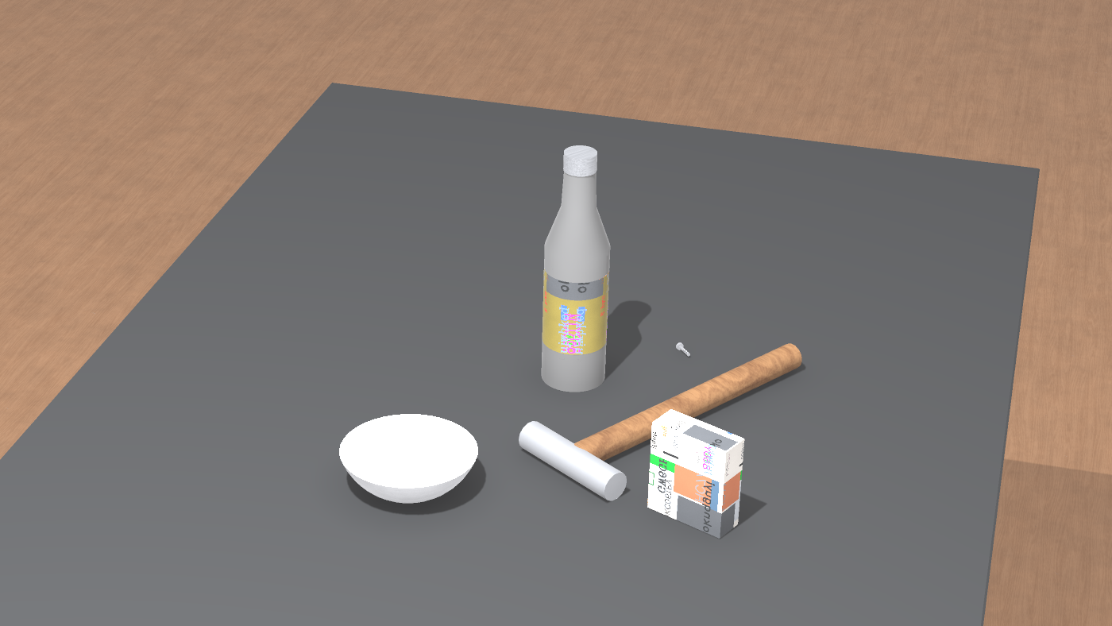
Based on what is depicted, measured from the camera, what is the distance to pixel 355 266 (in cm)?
224.9

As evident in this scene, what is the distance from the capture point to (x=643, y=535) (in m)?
1.836

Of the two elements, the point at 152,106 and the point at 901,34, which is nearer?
the point at 152,106

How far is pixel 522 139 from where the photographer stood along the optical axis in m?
2.538

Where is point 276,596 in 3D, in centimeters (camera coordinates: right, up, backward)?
(-22.3, -22.6, -174.7)

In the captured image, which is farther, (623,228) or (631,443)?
(623,228)

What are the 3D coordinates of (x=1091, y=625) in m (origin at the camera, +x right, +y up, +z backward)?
(0.776, -0.453, -3.171)

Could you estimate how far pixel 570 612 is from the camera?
1.738 meters

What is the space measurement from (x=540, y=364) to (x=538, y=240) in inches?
10.29

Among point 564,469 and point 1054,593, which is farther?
point 1054,593

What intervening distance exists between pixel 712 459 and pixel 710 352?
1.045 ft

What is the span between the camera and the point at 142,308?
215.9 centimetres

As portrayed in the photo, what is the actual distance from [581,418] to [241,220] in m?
0.529

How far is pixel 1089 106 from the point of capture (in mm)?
4861

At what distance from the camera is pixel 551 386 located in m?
2.045

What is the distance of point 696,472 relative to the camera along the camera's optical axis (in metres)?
1.820

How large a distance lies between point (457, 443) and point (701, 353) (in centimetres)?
31.1

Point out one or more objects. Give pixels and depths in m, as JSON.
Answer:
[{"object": "bottle", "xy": [576, 282], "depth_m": 1.983}, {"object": "box", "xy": [695, 473], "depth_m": 1.821}]
